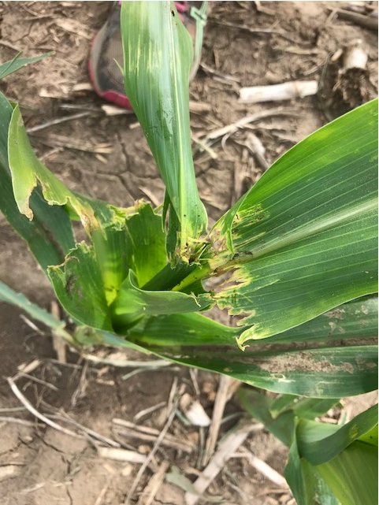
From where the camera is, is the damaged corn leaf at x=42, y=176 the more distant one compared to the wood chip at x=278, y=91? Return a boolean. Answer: False
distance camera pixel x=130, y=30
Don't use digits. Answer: Forty-four centimetres
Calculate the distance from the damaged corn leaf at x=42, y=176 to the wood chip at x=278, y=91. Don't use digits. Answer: Forty-one centimetres
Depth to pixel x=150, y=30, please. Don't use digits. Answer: Forty-four centimetres
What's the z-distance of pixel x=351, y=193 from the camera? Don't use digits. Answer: Forty-two centimetres
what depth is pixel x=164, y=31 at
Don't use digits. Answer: Forty-four centimetres
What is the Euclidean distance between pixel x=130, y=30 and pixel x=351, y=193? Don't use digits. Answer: Eighteen centimetres
